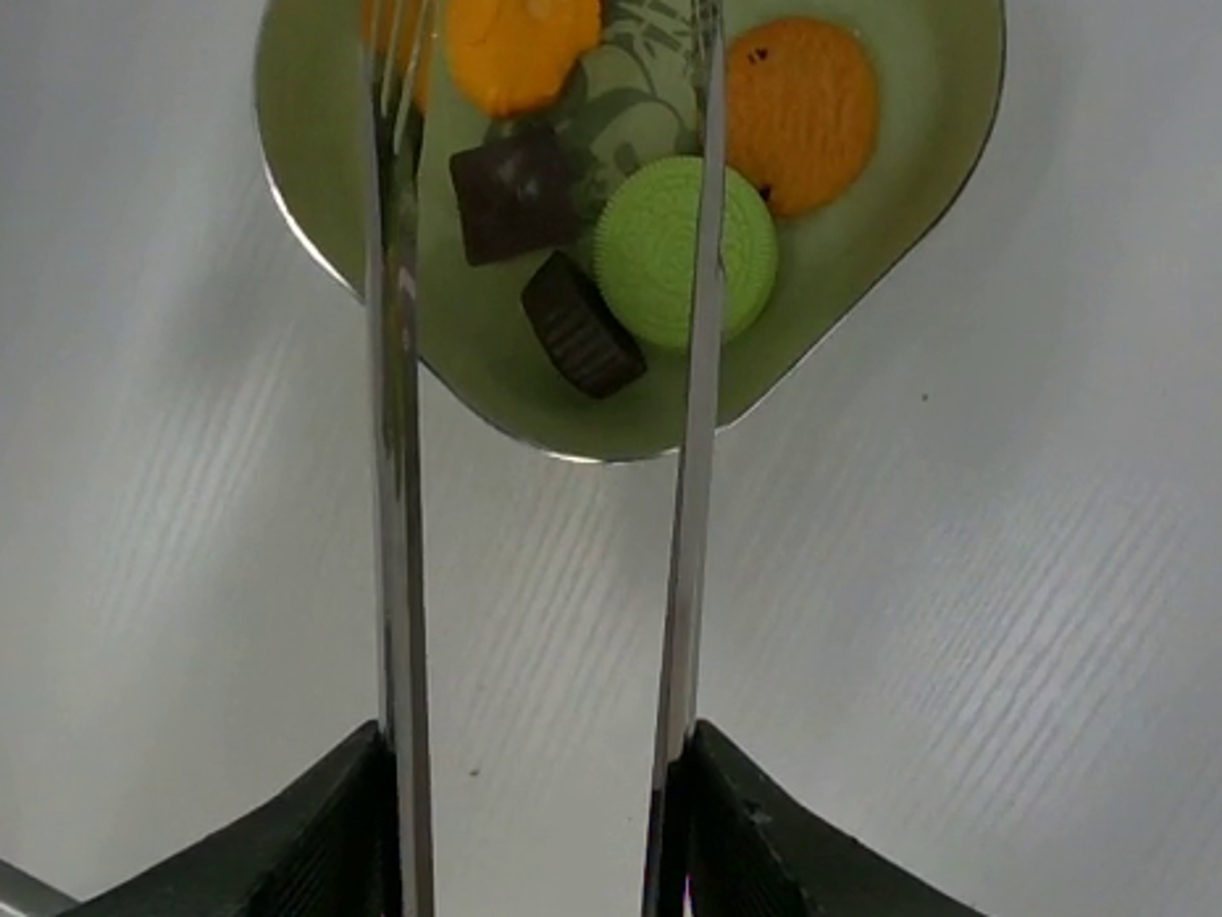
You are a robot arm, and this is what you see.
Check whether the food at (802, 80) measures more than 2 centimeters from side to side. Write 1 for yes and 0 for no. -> 1
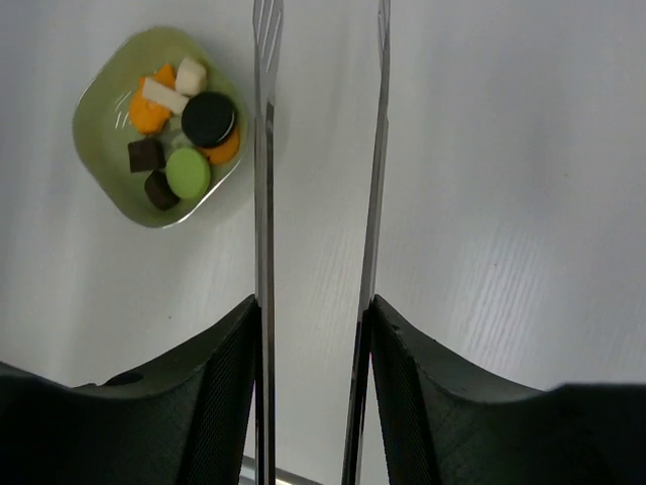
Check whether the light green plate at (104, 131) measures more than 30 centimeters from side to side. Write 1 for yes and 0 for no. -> 0
